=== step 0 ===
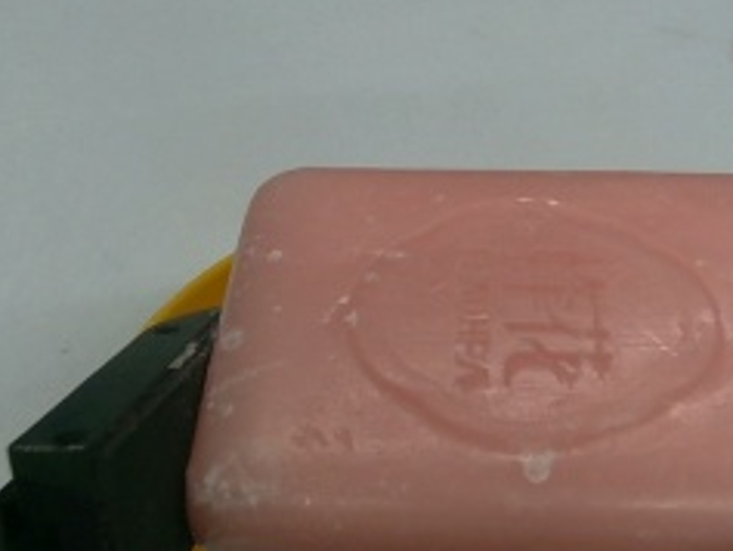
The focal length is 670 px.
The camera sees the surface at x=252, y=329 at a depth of 0.08 metres.
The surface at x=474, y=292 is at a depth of 0.08 metres.
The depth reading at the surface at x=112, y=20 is 0.23 metres.
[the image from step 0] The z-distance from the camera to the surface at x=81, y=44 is 0.22 metres.
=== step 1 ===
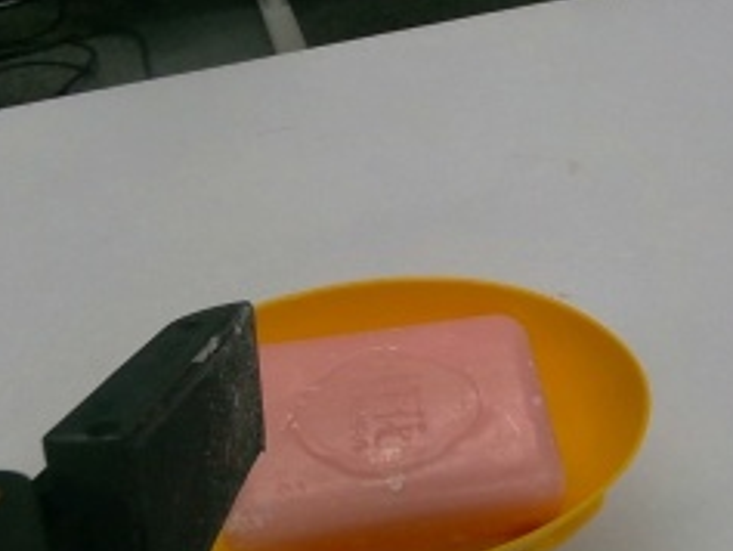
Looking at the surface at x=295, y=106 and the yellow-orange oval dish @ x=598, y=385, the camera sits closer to the yellow-orange oval dish @ x=598, y=385.
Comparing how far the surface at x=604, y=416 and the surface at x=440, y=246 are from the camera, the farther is the surface at x=440, y=246.
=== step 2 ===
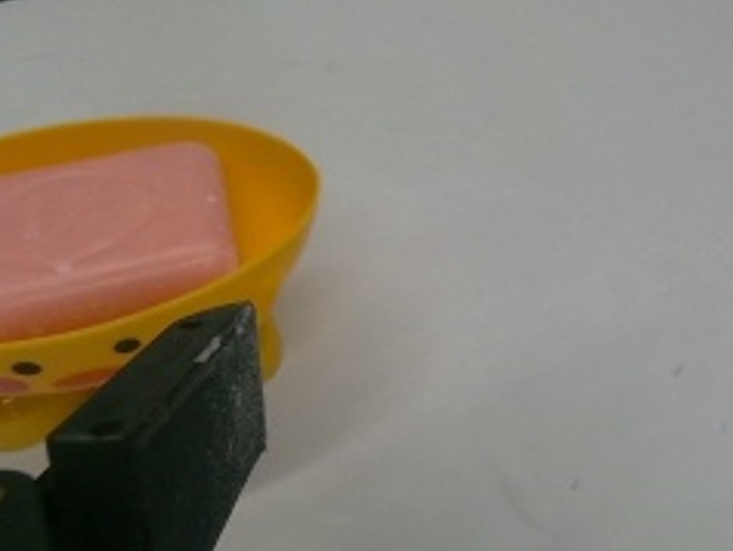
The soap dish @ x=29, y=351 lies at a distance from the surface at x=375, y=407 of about 0.09 metres.
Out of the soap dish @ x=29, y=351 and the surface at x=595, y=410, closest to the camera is the soap dish @ x=29, y=351.
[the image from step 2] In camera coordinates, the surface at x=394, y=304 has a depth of 0.22 metres.
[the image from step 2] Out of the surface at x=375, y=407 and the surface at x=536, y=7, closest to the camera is the surface at x=375, y=407.
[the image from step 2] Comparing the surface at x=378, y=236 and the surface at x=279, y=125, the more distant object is the surface at x=279, y=125.
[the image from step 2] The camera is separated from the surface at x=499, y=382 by 0.20 metres.
